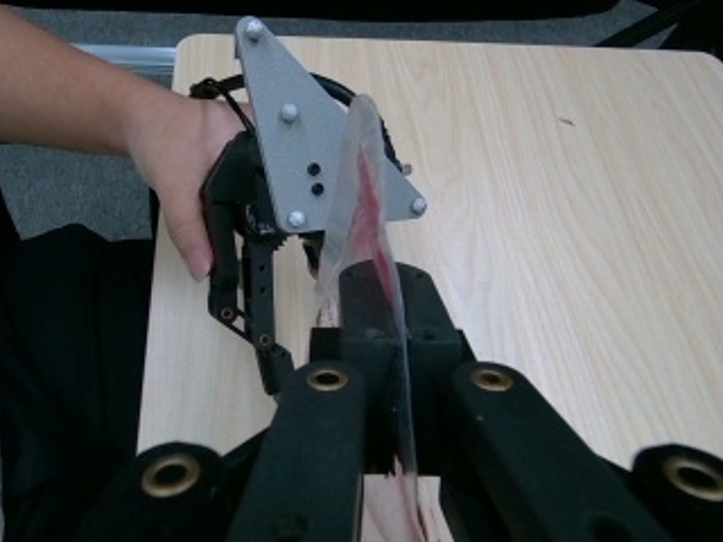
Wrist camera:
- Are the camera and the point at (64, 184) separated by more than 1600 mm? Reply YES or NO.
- NO
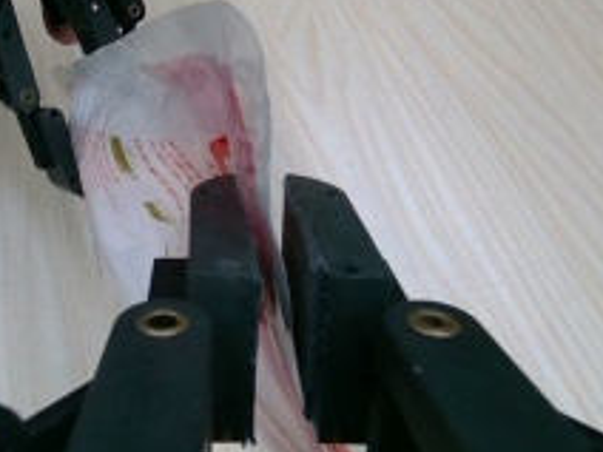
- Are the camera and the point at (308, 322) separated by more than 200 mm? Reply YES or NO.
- NO
